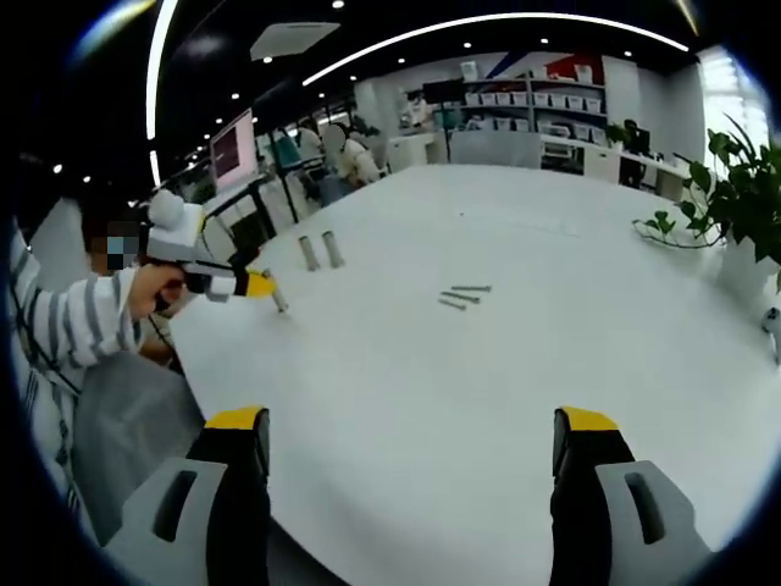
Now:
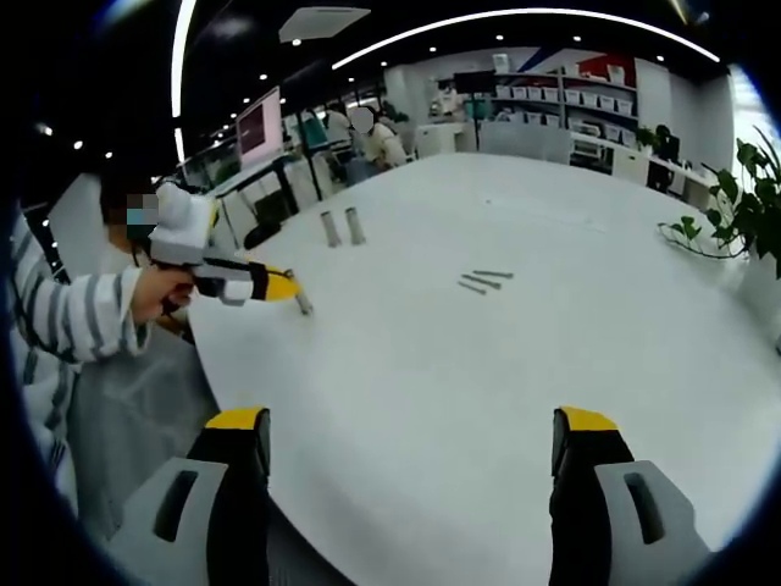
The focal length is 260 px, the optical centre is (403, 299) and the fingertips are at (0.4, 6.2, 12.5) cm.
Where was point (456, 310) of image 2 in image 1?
[438, 327]
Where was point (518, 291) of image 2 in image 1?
[498, 302]
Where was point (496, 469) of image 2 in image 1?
[492, 477]
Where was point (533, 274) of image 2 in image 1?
[512, 283]
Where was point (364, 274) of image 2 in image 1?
[345, 296]
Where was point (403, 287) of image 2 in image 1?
[384, 307]
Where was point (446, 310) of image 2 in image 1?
[428, 328]
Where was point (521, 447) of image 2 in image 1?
[515, 454]
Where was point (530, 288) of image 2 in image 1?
[510, 298]
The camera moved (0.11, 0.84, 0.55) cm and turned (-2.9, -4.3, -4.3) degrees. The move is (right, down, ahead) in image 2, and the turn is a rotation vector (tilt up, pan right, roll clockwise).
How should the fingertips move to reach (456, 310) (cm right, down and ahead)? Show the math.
Match in image 1: (438, 327)
Lens distortion: small
Corrected for the turn = (438, 327) rotated by (2.9, 4.3, 4.3) degrees = (456, 317)
Disparity in y = 317 - 310 = 7 px, too small to triangulate
Estimated depth: about 28.2 cm
Right of the camera = (x - centre x) * depth / focal length = (456 - 403) * 28.2 / 260 = 5.7 cm
Down from the camera = (y - centre y) * depth / focal length = (310 - 299) * 28.2 / 260 = 1.2 cm
From the fingertips = (right, down, depth) - fingertips = (5.7, 1.2, 28.2) - (0.4, 6.2, 12.5) = (5.3, -5.0, 15.7) cm
Between the fingers? no
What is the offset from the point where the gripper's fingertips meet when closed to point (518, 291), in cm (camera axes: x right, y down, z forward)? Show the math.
Match in image 1: (498, 302)
Lens distortion: small
Corrected for the turn = (498, 302) rotated by (2.9, 4.3, 4.3) degrees = (521, 297)
Disparity in y = 297 - 291 = 6 px, too small to triangulate
Estimated depth: about 28.8 cm
Right of the camera: about 13.6 cm
Down from the camera: about -1.0 cm
From the fingertips = (right, down, depth) - fingertips = (13.6, -1.0, 28.8) - (0.4, 6.2, 12.5) = (13.2, -7.2, 16.3) cm
Between the fingers? no
